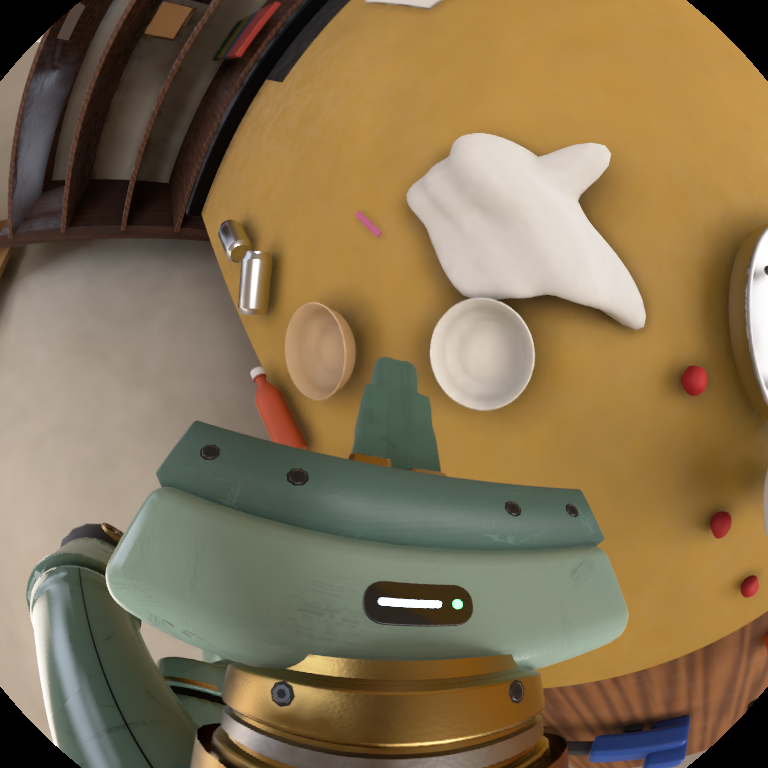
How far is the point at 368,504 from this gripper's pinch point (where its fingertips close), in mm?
101

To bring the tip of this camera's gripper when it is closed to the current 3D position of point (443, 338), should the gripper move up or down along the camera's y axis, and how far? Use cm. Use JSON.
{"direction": "up", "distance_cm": 4.3}

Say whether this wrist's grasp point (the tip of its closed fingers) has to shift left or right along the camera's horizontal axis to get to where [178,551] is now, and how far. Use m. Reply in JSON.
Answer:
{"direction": "left", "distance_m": 0.038}

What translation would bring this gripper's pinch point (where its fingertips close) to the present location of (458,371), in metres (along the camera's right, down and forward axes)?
(0.075, -0.009, 0.154)

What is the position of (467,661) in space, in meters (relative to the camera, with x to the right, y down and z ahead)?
(0.012, 0.040, 0.028)

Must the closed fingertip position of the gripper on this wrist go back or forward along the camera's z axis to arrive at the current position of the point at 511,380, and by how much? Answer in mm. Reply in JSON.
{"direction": "forward", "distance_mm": 119}

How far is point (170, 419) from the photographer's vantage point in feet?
3.63

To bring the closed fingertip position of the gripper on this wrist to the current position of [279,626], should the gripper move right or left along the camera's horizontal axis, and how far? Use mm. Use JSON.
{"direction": "left", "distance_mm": 20}

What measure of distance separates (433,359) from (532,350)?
0.10m

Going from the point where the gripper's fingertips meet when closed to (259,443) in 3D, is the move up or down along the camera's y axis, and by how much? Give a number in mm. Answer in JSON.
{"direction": "down", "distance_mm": 18}

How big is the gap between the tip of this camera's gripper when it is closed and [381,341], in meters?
0.23

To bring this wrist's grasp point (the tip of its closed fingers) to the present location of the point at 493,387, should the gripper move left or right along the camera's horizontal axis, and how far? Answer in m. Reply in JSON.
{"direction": "right", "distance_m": 0.107}

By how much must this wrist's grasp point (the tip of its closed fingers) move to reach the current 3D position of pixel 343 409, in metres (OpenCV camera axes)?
(-0.065, 0.043, 0.286)

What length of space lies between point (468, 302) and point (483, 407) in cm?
10.2

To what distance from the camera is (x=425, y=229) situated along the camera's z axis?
12.20 inches

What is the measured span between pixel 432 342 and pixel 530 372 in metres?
0.10

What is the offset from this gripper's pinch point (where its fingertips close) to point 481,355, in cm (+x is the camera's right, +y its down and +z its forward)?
(9.5, -2.5, 13.7)

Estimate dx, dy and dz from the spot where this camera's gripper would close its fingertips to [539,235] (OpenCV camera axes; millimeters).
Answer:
(128, -122, 52)

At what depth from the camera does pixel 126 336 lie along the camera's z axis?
114.4cm

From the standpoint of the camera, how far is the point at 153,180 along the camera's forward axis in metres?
1.32
